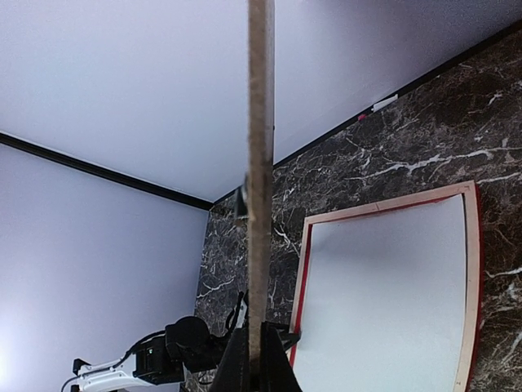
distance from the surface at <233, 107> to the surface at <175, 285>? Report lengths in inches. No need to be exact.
28 inches

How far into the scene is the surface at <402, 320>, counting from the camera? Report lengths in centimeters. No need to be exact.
32 centimeters

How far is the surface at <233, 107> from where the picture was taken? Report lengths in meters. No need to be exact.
0.59 meters

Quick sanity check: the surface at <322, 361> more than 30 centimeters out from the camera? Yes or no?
Yes

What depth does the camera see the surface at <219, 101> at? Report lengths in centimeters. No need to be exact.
58 centimeters

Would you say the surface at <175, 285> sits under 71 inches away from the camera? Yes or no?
Yes

